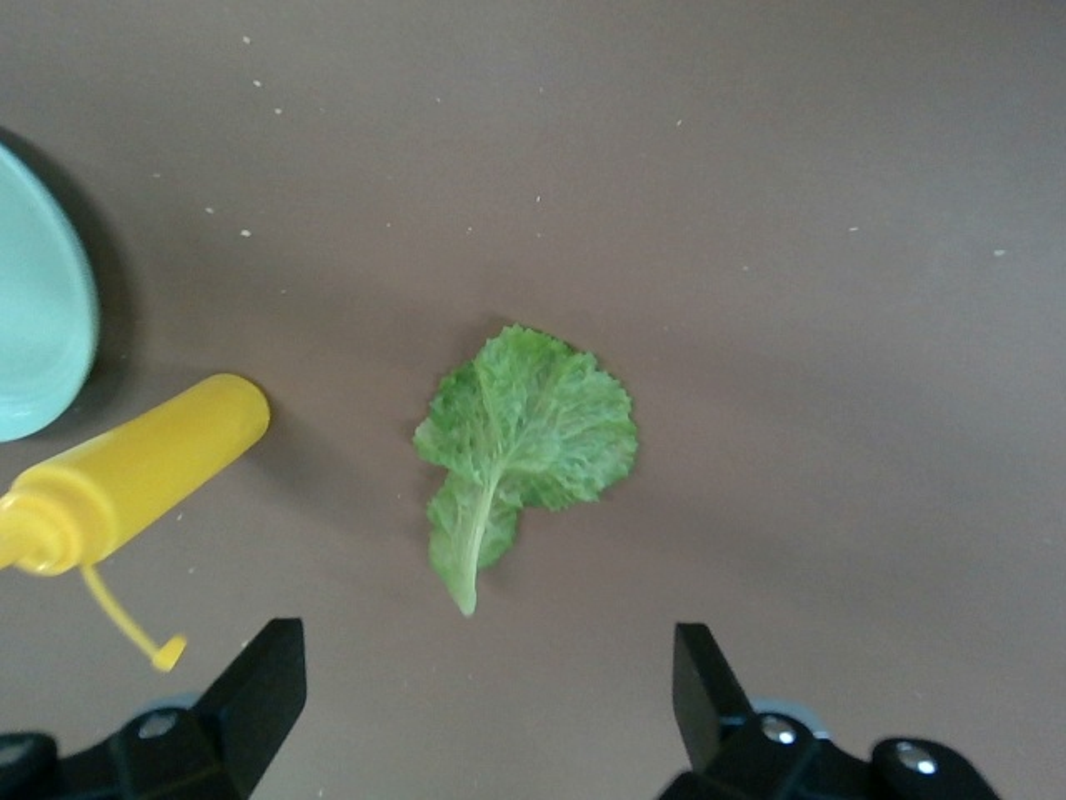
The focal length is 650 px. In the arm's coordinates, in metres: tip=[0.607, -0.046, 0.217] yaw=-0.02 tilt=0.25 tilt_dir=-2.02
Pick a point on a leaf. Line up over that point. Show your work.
Leaf: pixel (527, 425)
Going straight down, the gripper lands at: (551, 388)
Gap right in the picture ~ -0.013 m
Gap up in the picture ~ -0.021 m
Picture right, in the arm's axes = (cos(yaw), sin(yaw)) = (cos(-0.02), sin(-0.02)) = (1.000, -0.020)
Picture up, in the arm's axes = (-sin(yaw), cos(yaw)) = (0.020, 1.000)
Move = gap right * picture right + gap up * picture up = -0.013 * (1.000, -0.020) + (-0.021) * (0.020, 1.000) = (-0.013, -0.021) m
Target = tip + move = (0.607, -0.046) + (-0.013, -0.021) = (0.594, -0.067) m
Length of the move = sqrt((-0.013)**2 + (-0.021)**2) = 0.025 m
Already lined up (within 0.02 m)? 0.025 >= 0.02, so no
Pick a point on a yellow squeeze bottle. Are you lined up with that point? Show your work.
Yellow squeeze bottle: pixel (79, 504)
Going straight down, the gripper lands at: (551, 388)
Gap right in the picture ~ -0.184 m
Gap up in the picture ~ -0.013 m
Picture right, in the arm's axes = (cos(yaw), sin(yaw)) = (cos(-0.02), sin(-0.02)) = (1.000, -0.020)
Picture up, in the arm's axes = (-sin(yaw), cos(yaw)) = (0.020, 1.000)
Move = gap right * picture right + gap up * picture up = -0.184 * (1.000, -0.020) + (-0.013) * (0.020, 1.000) = (-0.184, -0.009) m
Target = tip + move = (0.607, -0.046) + (-0.184, -0.009) = (0.423, -0.055) m
Length of the move = sqrt((-0.184)**2 + (-0.009)**2) = 0.184 m
Lined up (within 0.02 m)? 0.184 >= 0.02, so no
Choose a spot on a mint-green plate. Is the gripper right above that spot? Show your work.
Mint-green plate: pixel (50, 312)
Going straight down, the gripper lands at: (551, 388)
Gap right in the picture ~ -0.299 m
Gap up in the picture ~ 0.038 m
Picture right, in the arm's axes = (cos(yaw), sin(yaw)) = (cos(-0.02), sin(-0.02)) = (1.000, -0.020)
Picture up, in the arm's axes = (-sin(yaw), cos(yaw)) = (0.020, 1.000)
Move = gap right * picture right + gap up * picture up = -0.299 * (1.000, -0.020) + 0.038 * (0.020, 1.000) = (-0.298, 0.044) m
Target = tip + move = (0.607, -0.046) + (-0.298, 0.044) = (0.309, -0.002) m
Length of the move = sqrt((-0.298)**2 + 0.044**2) = 0.301 m
Lined up (within 0.02 m)? 0.301 >= 0.02, so no
